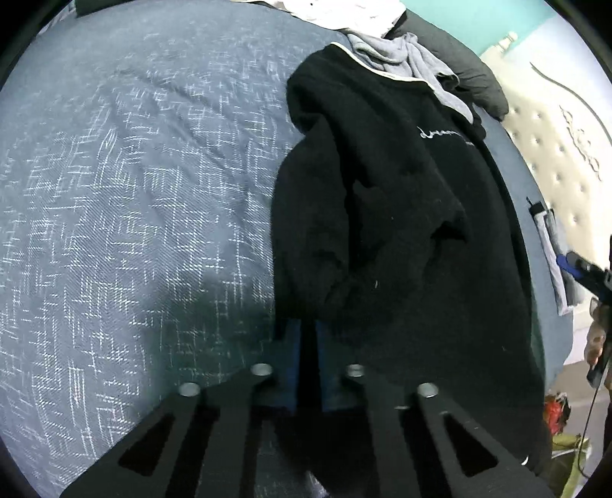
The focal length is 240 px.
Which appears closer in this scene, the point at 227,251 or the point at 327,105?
the point at 227,251

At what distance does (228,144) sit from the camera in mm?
143

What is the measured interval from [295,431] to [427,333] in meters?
0.108

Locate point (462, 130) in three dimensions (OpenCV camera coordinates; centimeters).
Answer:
(23.5, -19.8, 25.9)

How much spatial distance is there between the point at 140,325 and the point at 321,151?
0.151 meters

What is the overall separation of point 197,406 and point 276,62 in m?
0.312

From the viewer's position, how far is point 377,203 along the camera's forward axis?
5.67 inches

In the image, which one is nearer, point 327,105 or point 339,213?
point 339,213

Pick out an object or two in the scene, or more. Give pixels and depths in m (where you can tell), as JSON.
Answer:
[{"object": "black sweatshirt", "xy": [402, 211], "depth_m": 0.142}, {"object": "blue bed cover", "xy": [134, 192], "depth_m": 0.103}, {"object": "tufted headboard", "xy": [555, 153]}]

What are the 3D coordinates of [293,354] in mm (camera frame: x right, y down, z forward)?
(-6, 38, 92)

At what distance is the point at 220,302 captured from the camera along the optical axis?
0.114m

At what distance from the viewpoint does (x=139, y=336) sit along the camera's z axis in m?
0.088

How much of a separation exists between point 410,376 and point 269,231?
13.1 cm

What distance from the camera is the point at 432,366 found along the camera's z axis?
0.138 metres

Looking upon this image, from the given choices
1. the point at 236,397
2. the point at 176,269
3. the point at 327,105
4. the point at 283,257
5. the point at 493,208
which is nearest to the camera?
the point at 236,397

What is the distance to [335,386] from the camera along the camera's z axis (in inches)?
2.92

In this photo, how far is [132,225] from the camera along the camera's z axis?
0.326 feet

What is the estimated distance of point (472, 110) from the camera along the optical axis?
16.16 inches
